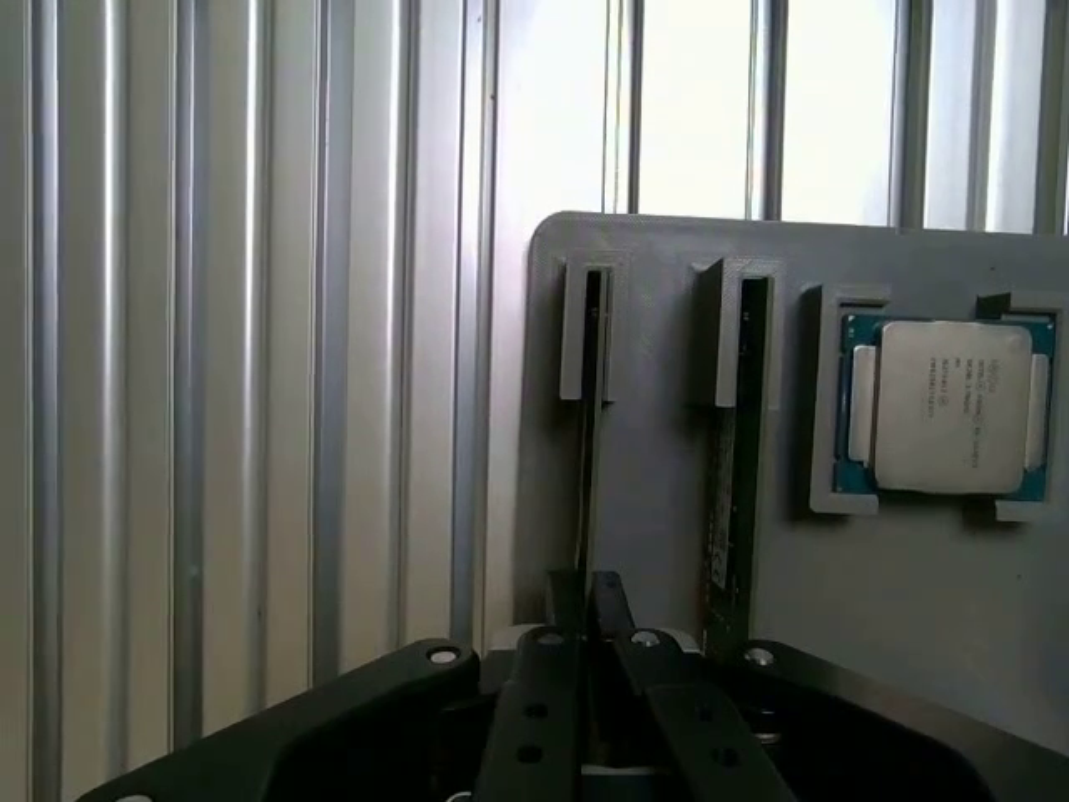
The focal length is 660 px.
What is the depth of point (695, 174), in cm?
18.3
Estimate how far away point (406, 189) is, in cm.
18.5
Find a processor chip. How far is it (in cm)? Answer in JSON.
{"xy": [952, 380], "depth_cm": 16.1}
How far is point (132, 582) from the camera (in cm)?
18.6
